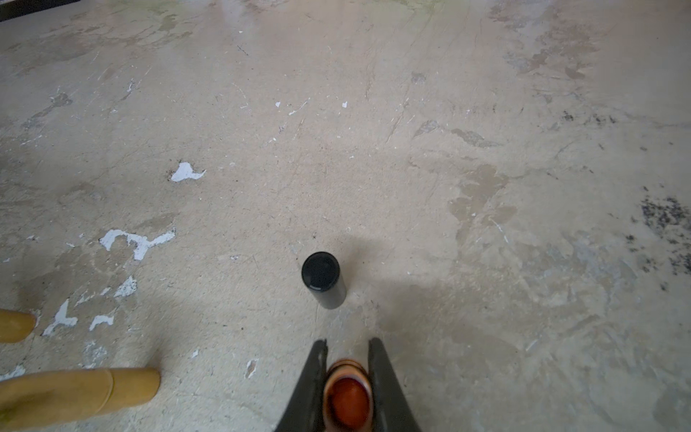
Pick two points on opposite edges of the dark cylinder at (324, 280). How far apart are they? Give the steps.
Real span ~ 1.8 cm
Edges: (306, 286), (340, 276)
Apparent span = sqrt((340 - 306)**2 + (286 - 276)**2) = 35 px
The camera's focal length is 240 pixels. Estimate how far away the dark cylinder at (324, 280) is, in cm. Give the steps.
Distance from the camera = focal length * real span / apparent span = 240 * 1.8 / 35 = 12.3 cm
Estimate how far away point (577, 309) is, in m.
0.149
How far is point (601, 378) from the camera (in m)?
0.132
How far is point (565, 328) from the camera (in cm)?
14.4
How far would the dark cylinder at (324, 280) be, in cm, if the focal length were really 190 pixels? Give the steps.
Distance from the camera = focal length * real span / apparent span = 190 * 1.8 / 35 = 9.8 cm
